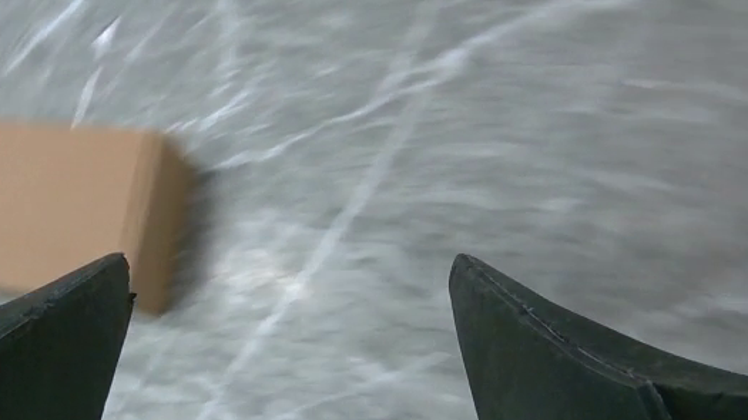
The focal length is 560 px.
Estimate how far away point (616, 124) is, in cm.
30.5
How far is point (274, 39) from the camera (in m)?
0.36
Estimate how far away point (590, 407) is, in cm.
7.5
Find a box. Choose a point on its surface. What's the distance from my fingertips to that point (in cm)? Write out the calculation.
Where the fingertips would meet: at (288, 268), depth ~ 14.9 cm
Box: at (2, 205), depth ~ 30.1 cm
Forward = object depth - fingertip depth = 30.1 - 14.9 = 15.2 cm
Right of the fingertips ~ -16.0 cm
Down from the fingertips ~ -1.5 cm
Straight-line distance = sqrt(forward**2 + right**2 + down**2) = sqrt(15.2**2 + (-16.0)**2 + (-1.5)**2) = 22.1 cm
